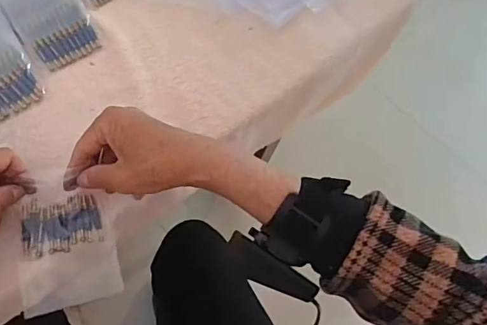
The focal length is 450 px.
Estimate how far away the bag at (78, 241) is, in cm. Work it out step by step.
Endpoints: (56, 181), (56, 310)
Physical size ≈ 11.0 cm
Size in the image = 310 - 181 = 129 px
Depth = focal length × physical size / size in the image = 450 × 11.0 / 129 = 38.4 cm
